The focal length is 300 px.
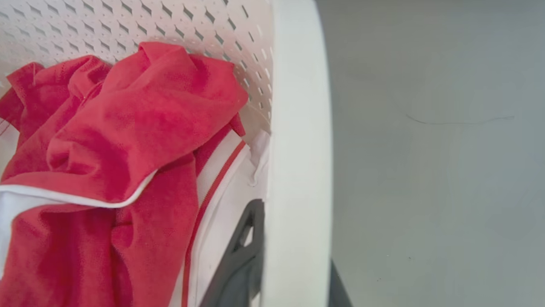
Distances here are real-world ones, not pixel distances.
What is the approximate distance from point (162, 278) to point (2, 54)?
0.639 ft

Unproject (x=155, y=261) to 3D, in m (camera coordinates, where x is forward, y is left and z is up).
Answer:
(0.141, 0.058, -0.053)

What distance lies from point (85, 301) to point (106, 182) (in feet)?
0.185

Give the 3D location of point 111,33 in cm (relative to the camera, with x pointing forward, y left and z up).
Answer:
(18.1, 9.7, 7.2)

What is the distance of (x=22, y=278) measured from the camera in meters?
0.118

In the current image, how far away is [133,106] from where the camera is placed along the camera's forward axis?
145 mm

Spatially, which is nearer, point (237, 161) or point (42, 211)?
point (42, 211)

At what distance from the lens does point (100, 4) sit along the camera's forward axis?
16.5cm

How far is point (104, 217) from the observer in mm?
140

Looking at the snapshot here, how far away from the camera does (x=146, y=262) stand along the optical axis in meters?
0.138

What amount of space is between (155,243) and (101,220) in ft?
0.091

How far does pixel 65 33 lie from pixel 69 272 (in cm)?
14.5

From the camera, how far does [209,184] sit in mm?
165

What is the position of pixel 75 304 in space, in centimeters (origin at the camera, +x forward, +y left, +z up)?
(13.0, 9.2, -7.0)

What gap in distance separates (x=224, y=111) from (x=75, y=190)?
0.080 metres

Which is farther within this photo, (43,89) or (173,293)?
(43,89)

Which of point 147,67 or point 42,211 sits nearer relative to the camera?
point 42,211

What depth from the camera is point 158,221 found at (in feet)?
0.472

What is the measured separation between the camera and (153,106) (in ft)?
0.487

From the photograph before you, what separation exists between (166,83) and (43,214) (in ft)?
0.278

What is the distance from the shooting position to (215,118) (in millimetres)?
160
